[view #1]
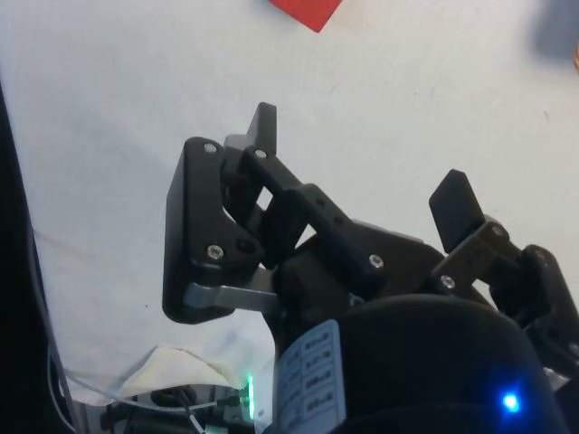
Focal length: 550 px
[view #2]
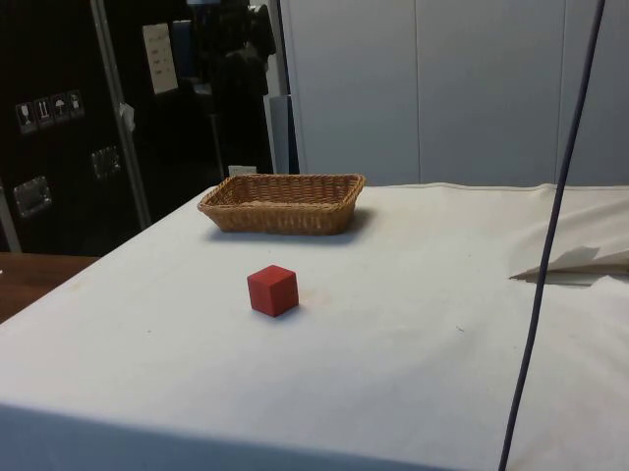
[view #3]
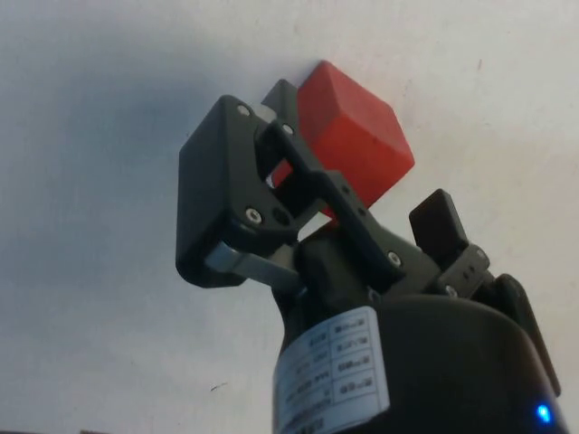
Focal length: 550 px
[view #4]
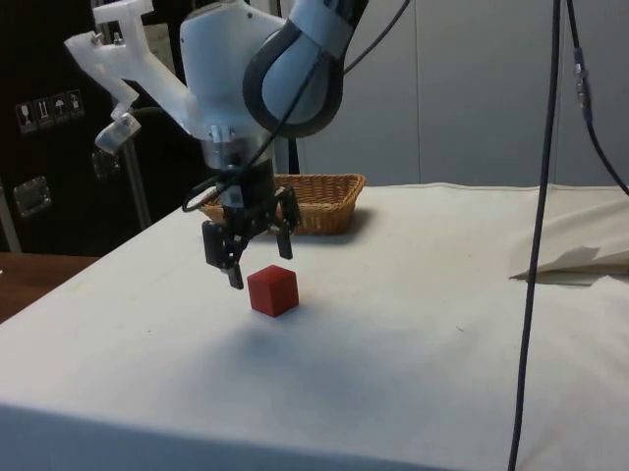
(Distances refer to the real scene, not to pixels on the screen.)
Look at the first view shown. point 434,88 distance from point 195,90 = 23.5 centimetres
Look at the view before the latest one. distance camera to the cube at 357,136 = 23.7 centimetres
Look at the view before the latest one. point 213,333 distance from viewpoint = 40.7 centimetres
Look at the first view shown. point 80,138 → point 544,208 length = 53.2 centimetres
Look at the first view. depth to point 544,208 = 66.8 centimetres
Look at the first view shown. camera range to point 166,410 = 85.6 centimetres
